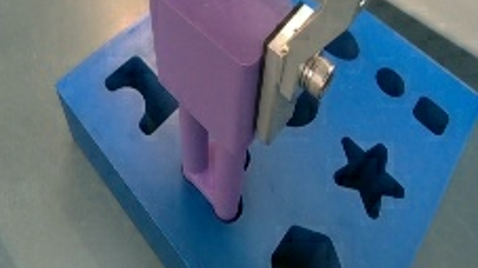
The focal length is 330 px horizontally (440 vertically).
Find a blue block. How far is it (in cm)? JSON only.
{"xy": [348, 250], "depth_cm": 19.0}
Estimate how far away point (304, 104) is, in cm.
25.9
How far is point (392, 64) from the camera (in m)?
0.258
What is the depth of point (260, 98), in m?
0.122
